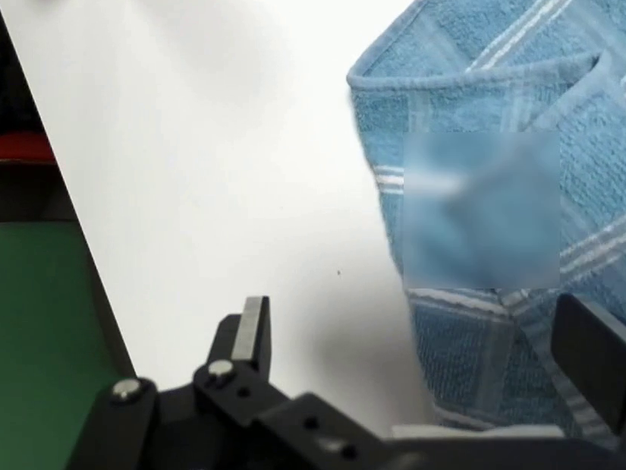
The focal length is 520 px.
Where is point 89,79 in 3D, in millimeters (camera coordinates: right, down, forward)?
(-217, -151, 504)

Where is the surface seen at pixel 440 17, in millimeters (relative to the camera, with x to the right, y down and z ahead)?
(65, -111, 269)

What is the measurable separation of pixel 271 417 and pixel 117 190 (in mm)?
430

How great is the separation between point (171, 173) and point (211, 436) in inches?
13.58

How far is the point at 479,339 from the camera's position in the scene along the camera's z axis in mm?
267

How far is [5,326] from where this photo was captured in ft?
2.697

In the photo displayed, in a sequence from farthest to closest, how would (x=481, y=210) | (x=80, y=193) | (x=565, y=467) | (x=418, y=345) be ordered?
1. (x=80, y=193)
2. (x=418, y=345)
3. (x=481, y=210)
4. (x=565, y=467)

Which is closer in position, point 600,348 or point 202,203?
point 600,348

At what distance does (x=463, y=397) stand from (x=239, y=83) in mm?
256

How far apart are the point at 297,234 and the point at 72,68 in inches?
13.20

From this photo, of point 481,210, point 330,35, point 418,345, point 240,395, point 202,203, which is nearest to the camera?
point 240,395

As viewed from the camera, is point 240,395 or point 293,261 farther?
point 293,261

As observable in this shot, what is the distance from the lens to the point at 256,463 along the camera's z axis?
96 mm

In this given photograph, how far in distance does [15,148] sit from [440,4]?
85.1cm

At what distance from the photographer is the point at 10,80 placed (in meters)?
0.860

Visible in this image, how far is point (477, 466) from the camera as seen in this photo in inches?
3.11

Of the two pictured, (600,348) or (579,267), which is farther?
(579,267)

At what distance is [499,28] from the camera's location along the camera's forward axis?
0.822 ft

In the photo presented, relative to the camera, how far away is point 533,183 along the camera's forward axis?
0.237 metres

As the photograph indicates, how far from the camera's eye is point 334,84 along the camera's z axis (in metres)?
0.322

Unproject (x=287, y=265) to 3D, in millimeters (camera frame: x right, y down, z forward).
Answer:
(-18, 21, 352)

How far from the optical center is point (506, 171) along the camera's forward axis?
24.6 centimetres

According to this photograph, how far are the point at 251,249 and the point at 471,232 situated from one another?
0.166 m
